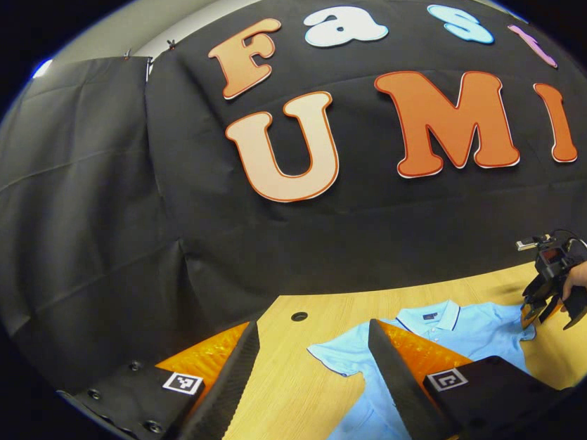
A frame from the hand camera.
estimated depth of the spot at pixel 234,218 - 783 mm
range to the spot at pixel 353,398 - 280 mm
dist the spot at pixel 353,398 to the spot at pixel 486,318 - 373 mm
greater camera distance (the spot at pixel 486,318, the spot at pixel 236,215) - The spot at pixel 236,215
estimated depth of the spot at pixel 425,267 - 609 mm
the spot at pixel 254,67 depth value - 560 mm
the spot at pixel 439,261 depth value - 588 mm
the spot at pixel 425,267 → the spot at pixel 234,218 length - 675 mm
